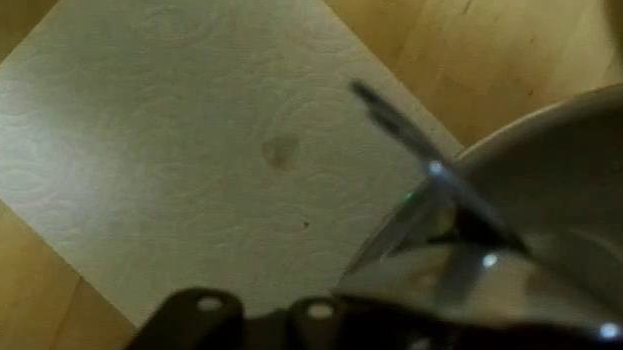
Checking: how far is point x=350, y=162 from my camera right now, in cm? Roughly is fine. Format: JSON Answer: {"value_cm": 36}
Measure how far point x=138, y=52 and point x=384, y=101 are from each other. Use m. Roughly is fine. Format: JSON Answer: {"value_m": 0.12}
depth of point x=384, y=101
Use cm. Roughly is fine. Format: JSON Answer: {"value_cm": 36}
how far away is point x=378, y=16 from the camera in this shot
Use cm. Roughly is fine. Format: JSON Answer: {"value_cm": 35}
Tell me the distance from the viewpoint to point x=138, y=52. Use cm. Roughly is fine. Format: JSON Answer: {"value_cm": 35}
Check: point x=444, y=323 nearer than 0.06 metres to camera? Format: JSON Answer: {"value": false}
